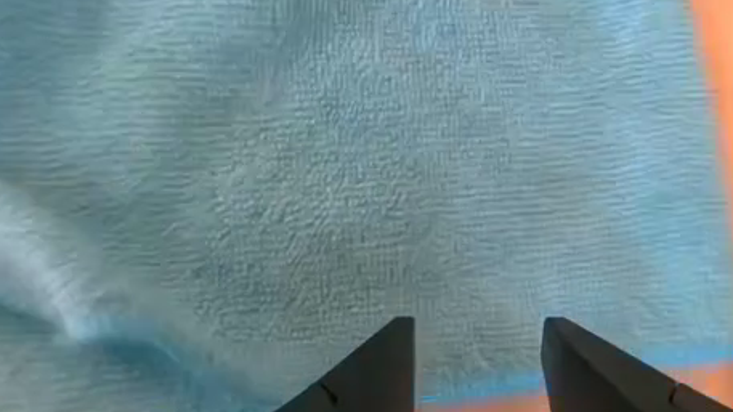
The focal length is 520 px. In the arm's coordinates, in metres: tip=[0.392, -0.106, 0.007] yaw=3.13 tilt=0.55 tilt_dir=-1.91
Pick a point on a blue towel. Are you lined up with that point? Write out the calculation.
Blue towel: pixel (267, 153)
Going straight down, the gripper lands at: (467, 343)
Gap right in the image ≈ -0.050 m
Gap up in the image ≈ 0.044 m
Image right, in the arm's axes = (cos(yaw), sin(yaw)) = (cos(3.13), sin(3.13)) = (-1.000, 0.012)
Image up, in the arm's axes = (-sin(yaw), cos(yaw)) = (-0.012, -1.000)
Move = gap right × image right + gap up × image up = -0.050 × (-1.000, 0.012) + 0.044 × (-0.012, -1.000) = (0.049, -0.045) m
New position = tip + move = (0.392, -0.106) + (0.049, -0.045) = (0.441, -0.151) m
Distance to move = √(0.049² + (-0.045)²) = 0.067 m
Lined up (within 0.02 m)? 0.067 ≥ 0.02, so no
